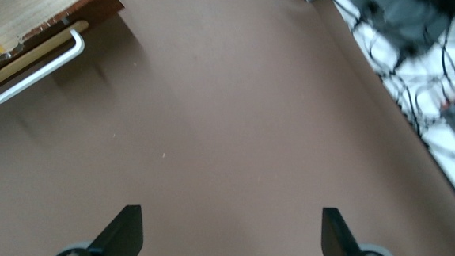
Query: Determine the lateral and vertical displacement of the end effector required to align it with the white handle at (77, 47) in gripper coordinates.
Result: Left by 9.8 inches; up by 4.3 inches.
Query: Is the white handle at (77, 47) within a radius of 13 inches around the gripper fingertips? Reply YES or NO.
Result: NO.
